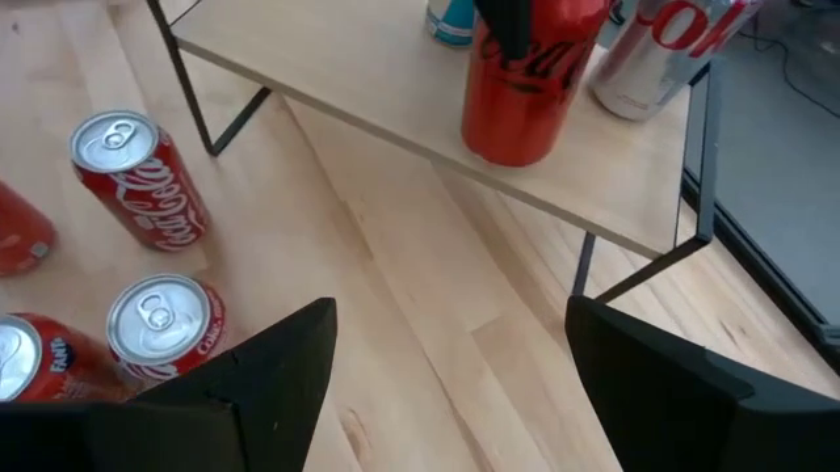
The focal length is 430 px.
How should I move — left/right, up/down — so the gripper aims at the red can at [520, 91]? right: 47 millimeters; up: 49 millimeters
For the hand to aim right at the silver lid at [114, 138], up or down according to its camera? up
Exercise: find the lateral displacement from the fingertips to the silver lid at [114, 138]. left: 220 millimeters
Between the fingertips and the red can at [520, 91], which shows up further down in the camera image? the fingertips
